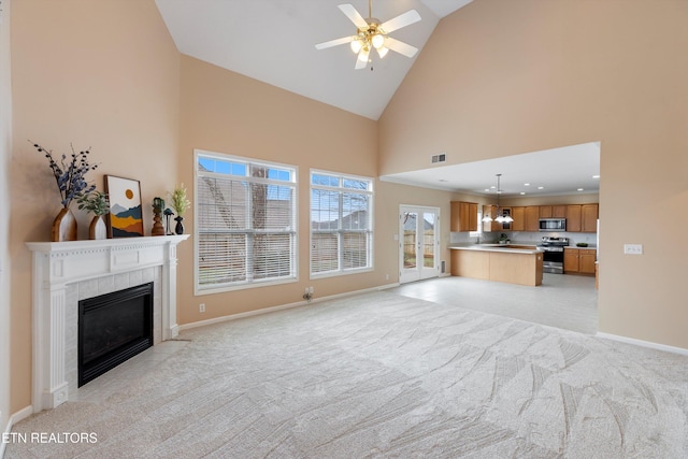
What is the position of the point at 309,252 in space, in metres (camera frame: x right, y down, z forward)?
(-0.65, 0.42, 5.60)

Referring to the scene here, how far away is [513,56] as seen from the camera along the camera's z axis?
466 cm

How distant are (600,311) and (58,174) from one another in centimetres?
613

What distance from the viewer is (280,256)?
5.26m

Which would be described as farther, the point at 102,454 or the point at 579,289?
the point at 579,289

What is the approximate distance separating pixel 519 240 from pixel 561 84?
26.4ft

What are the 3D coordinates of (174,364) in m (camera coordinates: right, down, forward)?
(-1.79, 1.43, 3.17)

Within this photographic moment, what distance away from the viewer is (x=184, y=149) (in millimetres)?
4230

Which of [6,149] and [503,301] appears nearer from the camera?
[6,149]

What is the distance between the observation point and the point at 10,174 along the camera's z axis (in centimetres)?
223

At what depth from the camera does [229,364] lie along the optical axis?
3.16m

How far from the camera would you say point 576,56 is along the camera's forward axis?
13.4ft

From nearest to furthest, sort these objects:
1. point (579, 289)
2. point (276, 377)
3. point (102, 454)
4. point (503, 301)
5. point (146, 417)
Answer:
point (102, 454), point (146, 417), point (276, 377), point (503, 301), point (579, 289)

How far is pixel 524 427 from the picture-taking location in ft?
7.09

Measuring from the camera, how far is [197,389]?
2676 millimetres

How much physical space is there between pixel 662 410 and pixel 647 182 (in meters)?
2.61

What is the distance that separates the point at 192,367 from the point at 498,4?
6.66 m

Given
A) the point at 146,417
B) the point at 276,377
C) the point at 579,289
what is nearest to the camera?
the point at 146,417

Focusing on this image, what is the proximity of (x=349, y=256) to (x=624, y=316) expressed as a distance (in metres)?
4.30

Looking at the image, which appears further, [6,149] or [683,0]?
[683,0]

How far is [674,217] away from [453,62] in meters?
3.91

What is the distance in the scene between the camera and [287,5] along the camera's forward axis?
13.7 feet

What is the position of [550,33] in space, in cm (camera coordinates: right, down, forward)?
(296, -280, 430)
